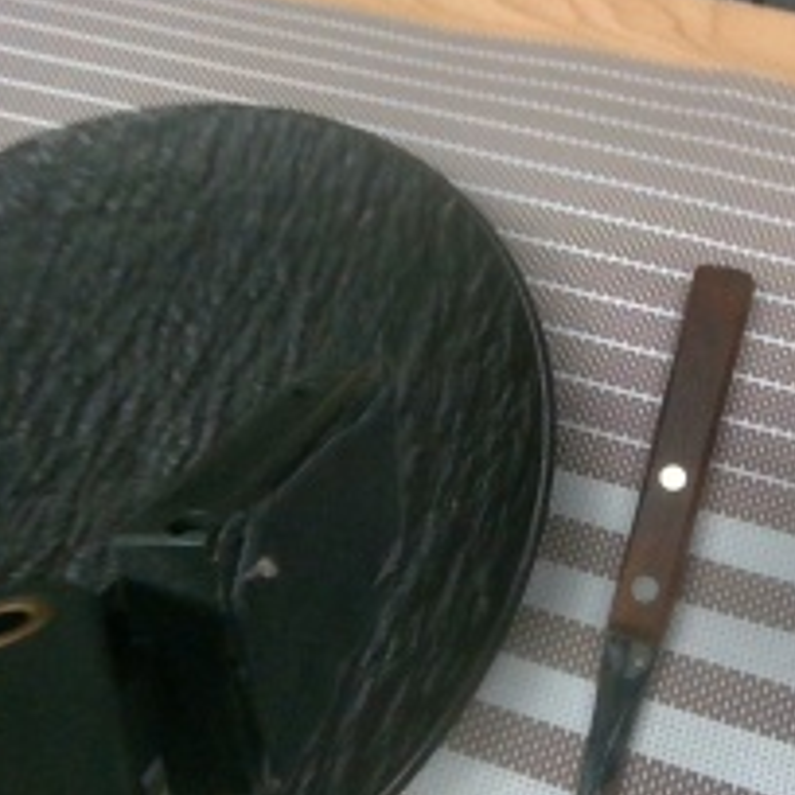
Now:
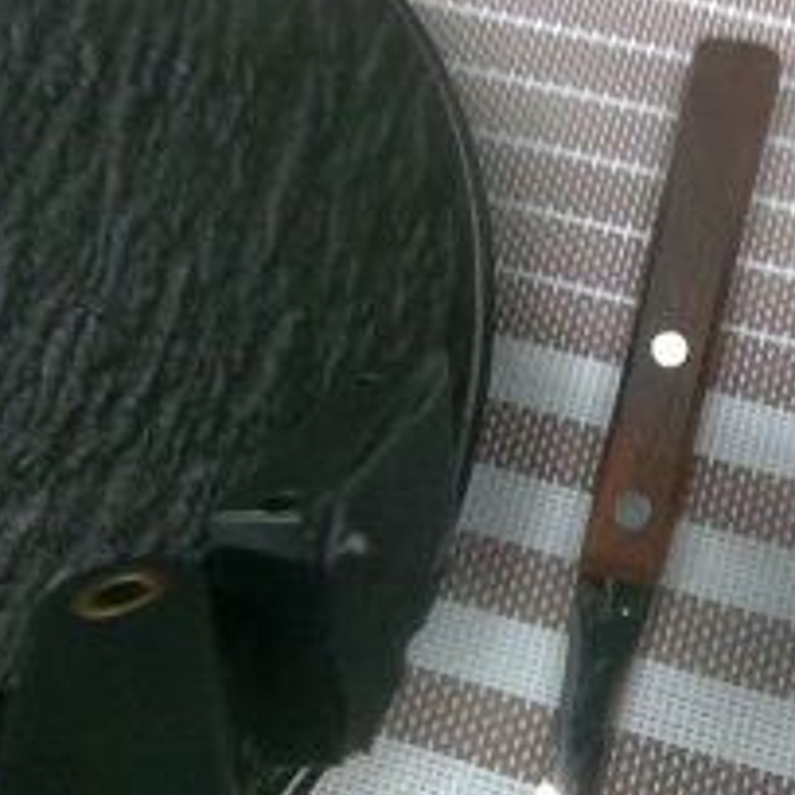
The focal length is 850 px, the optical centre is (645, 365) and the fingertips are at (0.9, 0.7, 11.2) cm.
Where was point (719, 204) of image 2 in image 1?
[709, 377]
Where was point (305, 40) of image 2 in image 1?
[432, 265]
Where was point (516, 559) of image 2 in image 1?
[561, 626]
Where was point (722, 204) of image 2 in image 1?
[712, 377]
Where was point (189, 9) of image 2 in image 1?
[352, 242]
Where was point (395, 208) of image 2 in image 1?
[489, 378]
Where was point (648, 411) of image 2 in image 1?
[657, 521]
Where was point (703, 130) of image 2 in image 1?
[700, 326]
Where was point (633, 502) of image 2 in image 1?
[645, 584]
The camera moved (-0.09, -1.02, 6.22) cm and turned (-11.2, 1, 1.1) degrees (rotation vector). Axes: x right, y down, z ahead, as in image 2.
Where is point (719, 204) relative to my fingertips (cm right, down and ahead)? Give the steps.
Same point in image 1: (709, 377)
Lens distortion: small
Without the rotation = (709, 377) rotated by (11.2, -1, -1.1) degrees = (694, 208)
Shift in x = 694 - 719 = -25 px
Pixels from centre = 694 - 645 = 49 px
Depth = (focal length · move right - pixels from centre · move ahead) / shift = (850 · (-0.09) - 49 · 6.22) / (-25) = (-76.5 - 304.78) / (-25) = -381.28 / (-25) = 15.3 cm
Right of the camera = (x - centre x) · depth / focal length = (719 - 645) · 15.3 / 850 = 1.3 cm
Down from the camera = (y - centre y) · depth / focal length = (204 - 365) · 15.3 / 850 = -2.9 cm
From the fingertips = (right, down, depth) - fingertips = (1.3, -2.9, 15.3) - (0.9, 0.7, 11.2) = (0.4, -3.6, 4.1) cm
Between the fingers? no
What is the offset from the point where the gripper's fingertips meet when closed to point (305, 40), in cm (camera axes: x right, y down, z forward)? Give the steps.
Same point in image 1: (432, 265)
Lens distortion: small
Without the rotation = (432, 265) rotated by (11.2, -1, -1.1) degrees = (403, 94)
Shift in x = 403 - 305 = 98 px
Pixels from centre = 403 - 645 = -242 px
Depth = (focal length · move right - pixels from centre · move ahead) / shift = (850 · (-0.09) - (-242) · 6.22) / 98 = (-76.5 - (-1505.24)) / 98 = 1428.74 / 98 = 14.6 cm
Right of the camera = (x - centre x) · depth / focal length = (305 - 645) · 14.6 / 850 = -5.8 cm
Down from the camera = (y - centre y) · depth / focal length = (40 - 365) · 14.6 / 850 = -5.6 cm
From the fingertips = (right, down, depth) - fingertips = (-5.8, -5.6, 14.6) - (0.9, 0.7, 11.2) = (-6.7, -6.3, 3.4) cm
Between the fingers? no
